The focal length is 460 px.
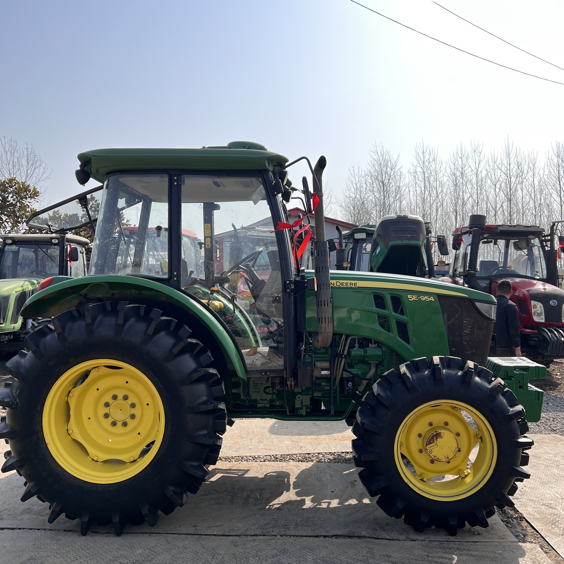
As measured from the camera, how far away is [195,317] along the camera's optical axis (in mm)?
2961

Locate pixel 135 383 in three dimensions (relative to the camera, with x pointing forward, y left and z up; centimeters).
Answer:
(276, 87, -61)

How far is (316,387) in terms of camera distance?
3.17 meters

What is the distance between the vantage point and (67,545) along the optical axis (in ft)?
8.17

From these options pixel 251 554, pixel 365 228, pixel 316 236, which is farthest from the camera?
pixel 365 228

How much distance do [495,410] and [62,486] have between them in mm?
2492

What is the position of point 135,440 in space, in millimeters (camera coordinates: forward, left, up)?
(2766, 874, -945)

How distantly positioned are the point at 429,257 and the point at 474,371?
6.37 metres

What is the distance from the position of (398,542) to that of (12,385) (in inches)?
92.4

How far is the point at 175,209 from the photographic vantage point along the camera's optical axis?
2959mm

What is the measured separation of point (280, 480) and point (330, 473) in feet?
1.27

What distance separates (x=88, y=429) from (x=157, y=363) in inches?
25.2

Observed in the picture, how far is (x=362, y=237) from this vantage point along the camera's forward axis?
373 inches

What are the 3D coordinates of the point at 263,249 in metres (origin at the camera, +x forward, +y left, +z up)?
(3.04, 0.12, 0.21)

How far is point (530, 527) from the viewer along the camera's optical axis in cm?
272

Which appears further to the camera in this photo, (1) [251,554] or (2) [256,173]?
(2) [256,173]

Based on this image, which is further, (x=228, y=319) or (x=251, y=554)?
(x=228, y=319)

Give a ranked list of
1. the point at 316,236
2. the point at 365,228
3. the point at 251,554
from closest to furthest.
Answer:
1. the point at 251,554
2. the point at 316,236
3. the point at 365,228

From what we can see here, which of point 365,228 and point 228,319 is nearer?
point 228,319

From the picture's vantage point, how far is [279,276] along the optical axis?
9.86 feet

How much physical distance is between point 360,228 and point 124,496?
790cm

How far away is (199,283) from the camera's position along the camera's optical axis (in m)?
2.97

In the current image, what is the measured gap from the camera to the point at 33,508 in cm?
291
